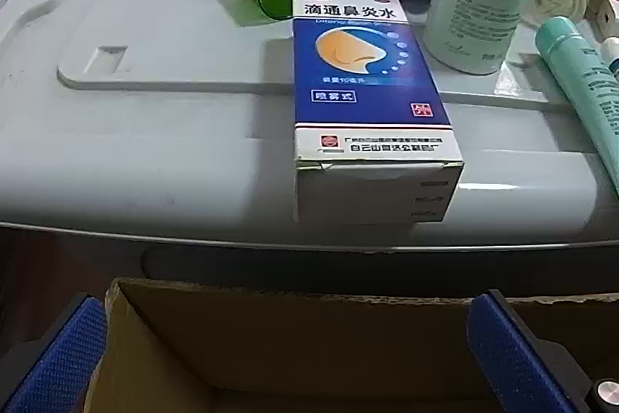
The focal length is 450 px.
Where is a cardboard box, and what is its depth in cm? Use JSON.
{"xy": [377, 153], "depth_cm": 14.0}
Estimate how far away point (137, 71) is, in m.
0.218
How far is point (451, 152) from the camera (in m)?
0.140
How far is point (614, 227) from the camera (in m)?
0.166
